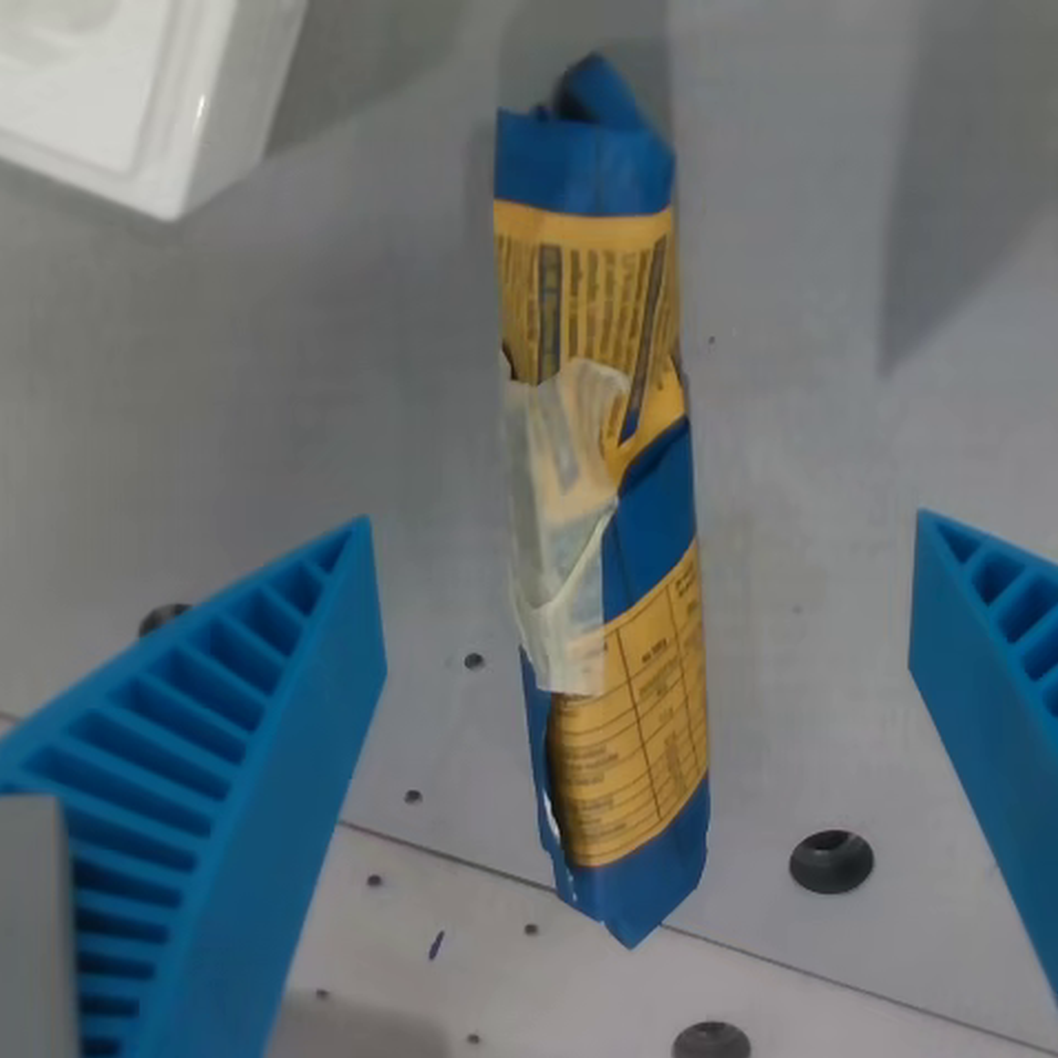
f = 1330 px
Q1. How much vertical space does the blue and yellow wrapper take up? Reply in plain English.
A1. In this pose, the height of the blue and yellow wrapper is 37 millimeters.

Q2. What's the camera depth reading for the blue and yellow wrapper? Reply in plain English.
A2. From the viewpoint of this photo, the blue and yellow wrapper is 216 millimeters away.

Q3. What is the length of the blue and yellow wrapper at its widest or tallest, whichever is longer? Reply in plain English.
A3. Measured end to end, the blue and yellow wrapper is approximately 154 millimeters.

